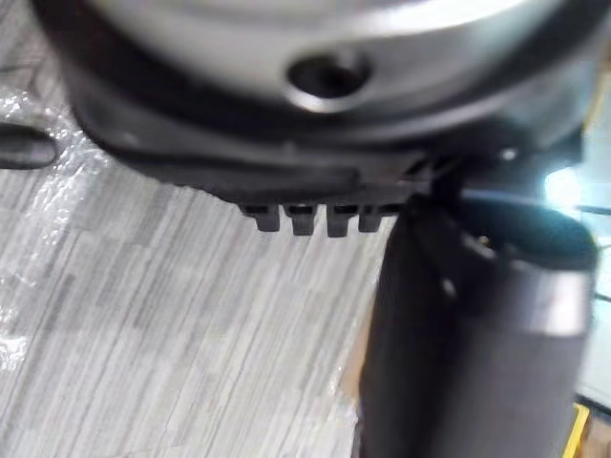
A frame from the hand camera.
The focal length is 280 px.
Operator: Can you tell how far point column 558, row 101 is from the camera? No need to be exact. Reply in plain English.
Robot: That's 4 cm.
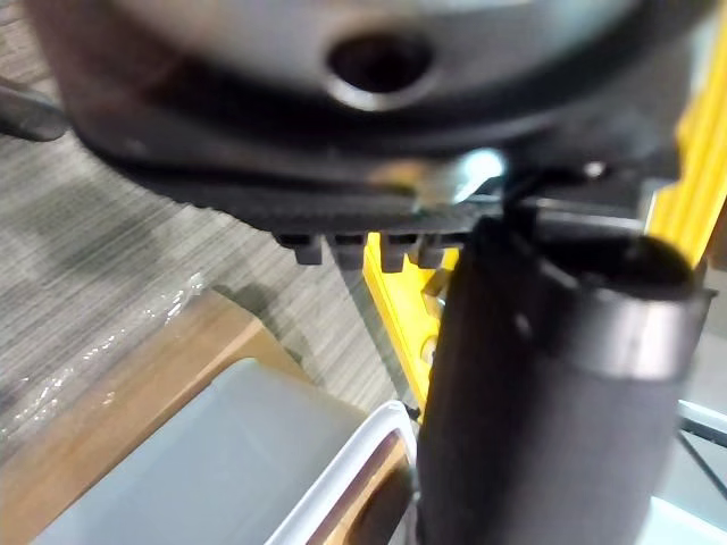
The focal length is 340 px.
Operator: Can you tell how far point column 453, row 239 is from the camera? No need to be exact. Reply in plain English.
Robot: That's 10 cm.
